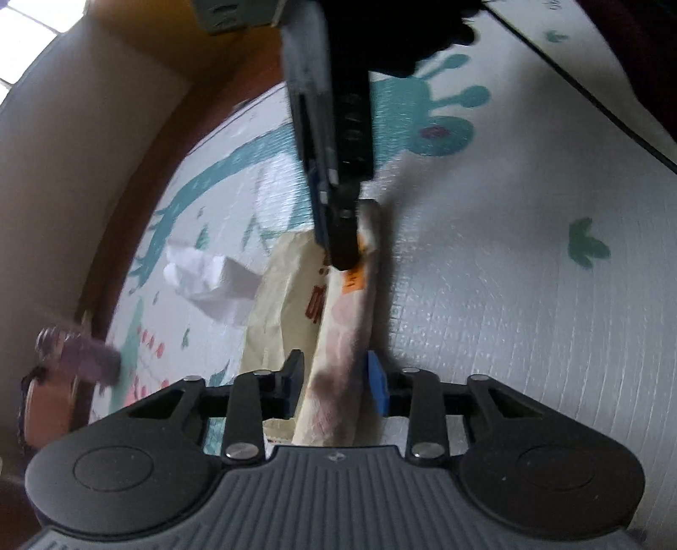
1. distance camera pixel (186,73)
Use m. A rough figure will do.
Around 1.26 m.
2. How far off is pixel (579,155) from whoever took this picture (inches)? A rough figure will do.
The depth is 5 in.
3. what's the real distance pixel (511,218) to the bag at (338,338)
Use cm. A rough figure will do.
11 cm
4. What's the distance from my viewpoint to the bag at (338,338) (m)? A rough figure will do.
Maybe 0.16 m.
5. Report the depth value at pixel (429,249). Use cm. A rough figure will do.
Close to 17 cm.
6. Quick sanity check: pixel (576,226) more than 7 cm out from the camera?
yes
